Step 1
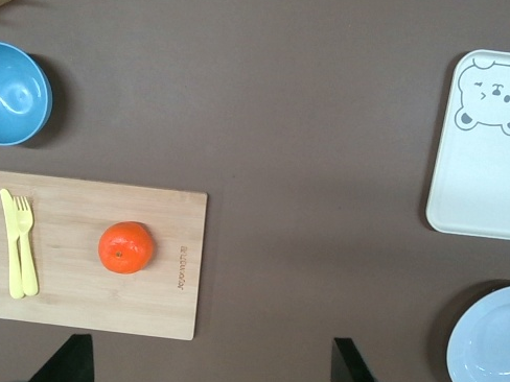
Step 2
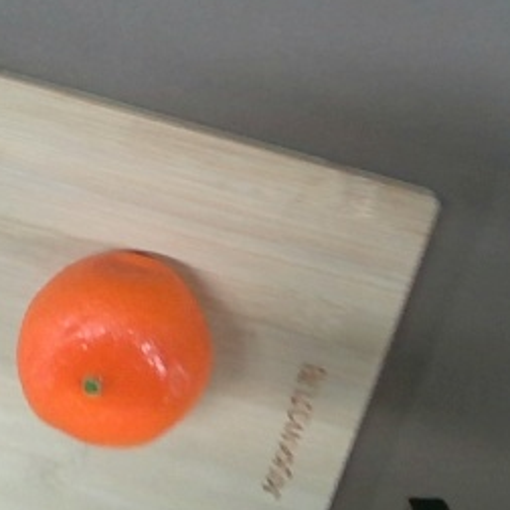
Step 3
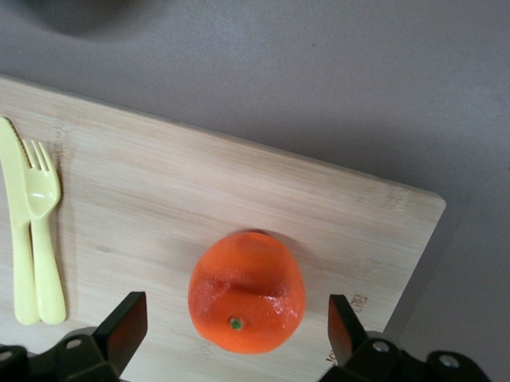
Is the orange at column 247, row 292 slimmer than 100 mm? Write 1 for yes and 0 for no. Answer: 1
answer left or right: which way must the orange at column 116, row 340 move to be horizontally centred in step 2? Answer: right
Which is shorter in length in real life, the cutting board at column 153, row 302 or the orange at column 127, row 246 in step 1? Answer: orange
